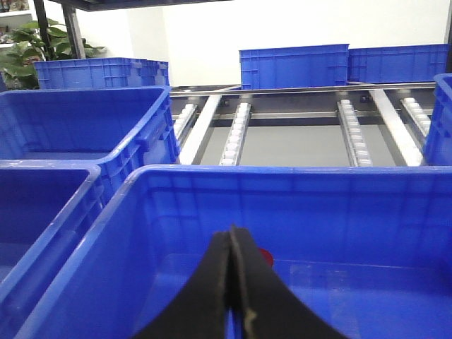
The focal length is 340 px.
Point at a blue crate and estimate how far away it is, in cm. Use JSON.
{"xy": [311, 66], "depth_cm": 133.1}
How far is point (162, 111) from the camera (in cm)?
69.0
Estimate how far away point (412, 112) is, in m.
0.891
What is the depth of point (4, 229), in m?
0.580
